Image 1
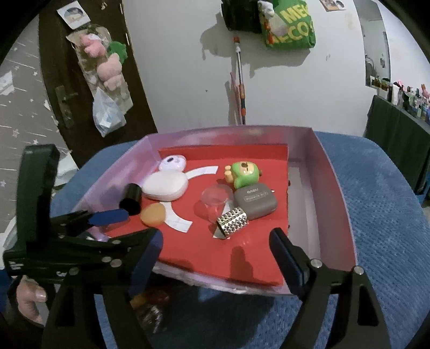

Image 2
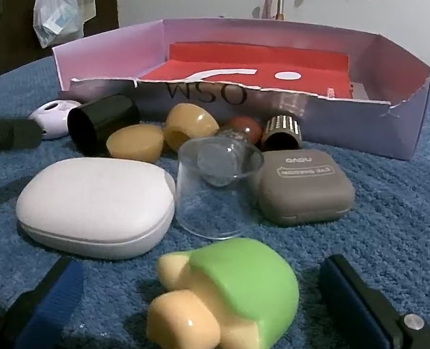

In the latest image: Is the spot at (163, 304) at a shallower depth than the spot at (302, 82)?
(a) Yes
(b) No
a
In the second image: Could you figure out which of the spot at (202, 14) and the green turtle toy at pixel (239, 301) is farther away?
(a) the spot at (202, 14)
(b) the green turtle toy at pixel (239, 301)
a
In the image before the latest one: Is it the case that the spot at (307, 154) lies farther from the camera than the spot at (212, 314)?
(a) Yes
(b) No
a
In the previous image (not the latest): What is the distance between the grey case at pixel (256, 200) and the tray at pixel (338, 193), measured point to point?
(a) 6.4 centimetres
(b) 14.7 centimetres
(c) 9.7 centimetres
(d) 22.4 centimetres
c
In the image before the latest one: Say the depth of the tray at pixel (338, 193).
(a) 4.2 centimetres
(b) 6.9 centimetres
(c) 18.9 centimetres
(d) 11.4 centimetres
d
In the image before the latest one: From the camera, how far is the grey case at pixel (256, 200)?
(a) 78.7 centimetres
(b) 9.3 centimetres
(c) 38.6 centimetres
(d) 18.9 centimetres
d
